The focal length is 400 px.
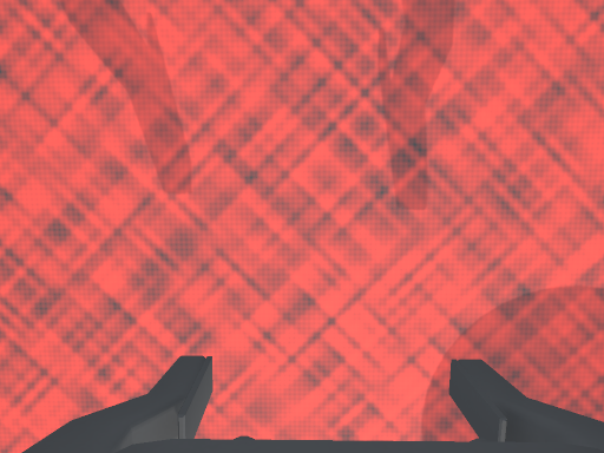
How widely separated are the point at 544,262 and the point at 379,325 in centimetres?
5.9

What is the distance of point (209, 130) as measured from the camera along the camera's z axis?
5.14 inches

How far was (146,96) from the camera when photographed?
13.0 cm

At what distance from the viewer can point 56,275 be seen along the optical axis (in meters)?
0.137

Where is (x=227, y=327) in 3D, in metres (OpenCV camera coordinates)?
(-0.026, 0.035, 0.138)

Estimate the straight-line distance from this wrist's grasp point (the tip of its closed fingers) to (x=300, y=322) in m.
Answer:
0.033

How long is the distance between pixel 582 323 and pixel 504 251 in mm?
37

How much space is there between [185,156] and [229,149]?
1.5cm

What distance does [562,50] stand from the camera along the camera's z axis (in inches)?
4.94

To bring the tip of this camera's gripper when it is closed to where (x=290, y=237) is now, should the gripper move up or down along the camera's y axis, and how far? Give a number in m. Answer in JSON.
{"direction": "up", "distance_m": 0.036}

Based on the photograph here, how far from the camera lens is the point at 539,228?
13.2 centimetres

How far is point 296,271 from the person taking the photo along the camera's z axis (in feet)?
0.444

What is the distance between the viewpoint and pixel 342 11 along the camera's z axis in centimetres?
12.5

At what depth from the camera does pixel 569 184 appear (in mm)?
130

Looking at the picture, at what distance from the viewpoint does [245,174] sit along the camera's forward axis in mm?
132

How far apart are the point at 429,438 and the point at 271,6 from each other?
0.156 meters

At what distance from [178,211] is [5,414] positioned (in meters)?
0.099

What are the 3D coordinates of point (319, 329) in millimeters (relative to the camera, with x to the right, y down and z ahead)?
(6, 36, 138)

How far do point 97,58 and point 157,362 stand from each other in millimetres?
104

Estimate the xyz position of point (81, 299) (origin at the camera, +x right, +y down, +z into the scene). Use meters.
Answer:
(-0.077, 0.025, 0.138)

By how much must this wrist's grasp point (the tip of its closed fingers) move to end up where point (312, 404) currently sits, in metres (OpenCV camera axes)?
(-0.004, 0.023, 0.035)

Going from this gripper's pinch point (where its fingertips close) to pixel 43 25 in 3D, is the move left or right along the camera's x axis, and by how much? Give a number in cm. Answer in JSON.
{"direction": "left", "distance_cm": 9.1}
